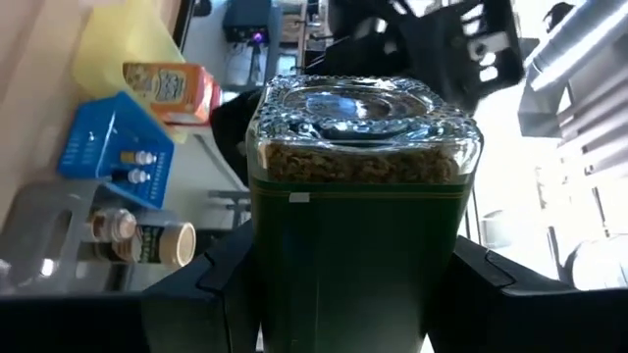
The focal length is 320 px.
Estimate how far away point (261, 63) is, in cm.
363.2
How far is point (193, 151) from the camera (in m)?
2.791
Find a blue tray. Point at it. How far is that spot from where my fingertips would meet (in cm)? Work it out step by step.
Where the fingertips would meet: at (344, 229), depth ~ 10.9 cm
Blue tray: at (103, 140), depth ~ 34.9 cm
Forward = object depth - fingertip depth = 34.9 - 10.9 = 24.0 cm
Right of the fingertips ~ -24.1 cm
Down from the fingertips ~ -5.6 cm
Total distance = sqrt(forward**2 + right**2 + down**2) = sqrt(24.0**2 + (-24.1)**2 + (-5.6)**2) = 34.5 cm
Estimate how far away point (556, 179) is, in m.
3.481
